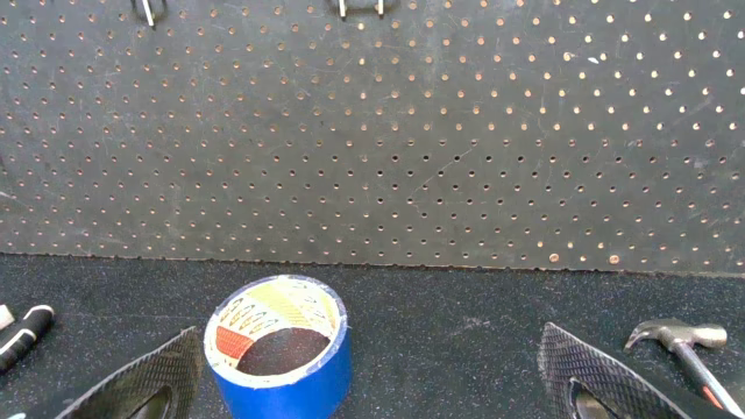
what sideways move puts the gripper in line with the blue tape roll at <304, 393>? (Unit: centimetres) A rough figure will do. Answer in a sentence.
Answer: The sideways correction needed to align the end effector with the blue tape roll at <304, 393> is 4 centimetres left.
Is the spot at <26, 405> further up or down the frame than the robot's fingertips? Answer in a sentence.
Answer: In the frame, the spot at <26, 405> appears further down.
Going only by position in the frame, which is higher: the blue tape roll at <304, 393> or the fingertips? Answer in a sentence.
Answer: In the frame, the fingertips appear higher than the blue tape roll at <304, 393>.
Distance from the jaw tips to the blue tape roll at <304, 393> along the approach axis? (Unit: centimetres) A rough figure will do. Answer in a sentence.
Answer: Along the gripper's pointing direction, the blue tape roll at <304, 393> lies ahead of the fingertips by 7 centimetres.
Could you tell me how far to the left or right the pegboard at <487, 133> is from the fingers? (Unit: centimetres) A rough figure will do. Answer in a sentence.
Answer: The side offset from the fingertips to the pegboard at <487, 133> works out to 9 centimetres right.
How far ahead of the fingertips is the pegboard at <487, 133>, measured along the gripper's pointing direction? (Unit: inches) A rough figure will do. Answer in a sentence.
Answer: The pegboard at <487, 133> lies ahead of the gripper tips, along the gripper axis, by 9 inches.
